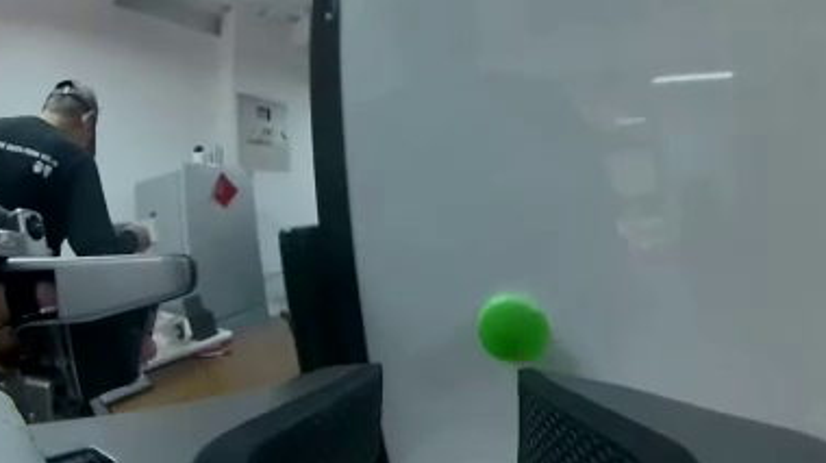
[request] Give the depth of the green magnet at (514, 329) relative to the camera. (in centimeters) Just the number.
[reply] 13.1
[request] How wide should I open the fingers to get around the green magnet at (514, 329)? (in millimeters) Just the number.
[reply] 29
